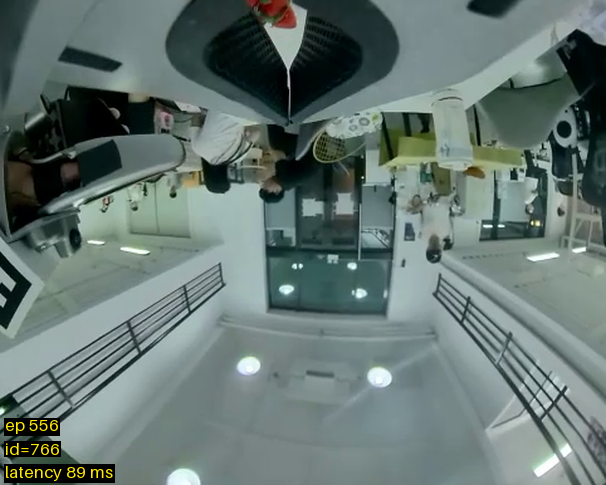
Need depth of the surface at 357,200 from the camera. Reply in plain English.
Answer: Depth: 4.72 metres.
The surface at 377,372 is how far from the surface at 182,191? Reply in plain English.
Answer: They're about 7.27 metres apart.
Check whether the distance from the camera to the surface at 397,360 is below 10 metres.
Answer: yes
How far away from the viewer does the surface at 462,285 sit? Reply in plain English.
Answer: Depth: 3.30 metres.
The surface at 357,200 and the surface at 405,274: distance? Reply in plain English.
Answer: I'd say 2.33 metres.
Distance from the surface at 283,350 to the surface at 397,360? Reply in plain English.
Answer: Looks like 3.03 metres.
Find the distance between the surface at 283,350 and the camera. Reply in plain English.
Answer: The camera is 5.00 metres from the surface at 283,350.
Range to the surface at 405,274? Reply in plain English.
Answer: The surface at 405,274 sits about 4.73 metres away.
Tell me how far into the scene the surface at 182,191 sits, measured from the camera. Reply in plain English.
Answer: That's 5.23 metres.
